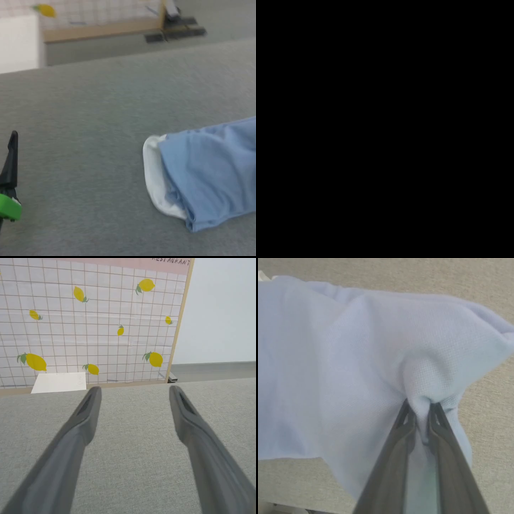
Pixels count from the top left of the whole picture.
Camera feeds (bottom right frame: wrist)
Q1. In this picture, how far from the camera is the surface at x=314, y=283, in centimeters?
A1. 20.1

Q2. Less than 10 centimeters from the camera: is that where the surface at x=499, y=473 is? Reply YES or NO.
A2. NO

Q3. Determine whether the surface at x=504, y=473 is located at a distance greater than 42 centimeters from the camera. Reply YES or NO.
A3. NO

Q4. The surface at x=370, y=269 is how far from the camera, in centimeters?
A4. 20.5

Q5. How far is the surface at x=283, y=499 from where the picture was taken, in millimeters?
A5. 223

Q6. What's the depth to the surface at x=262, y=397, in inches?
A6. 8.0

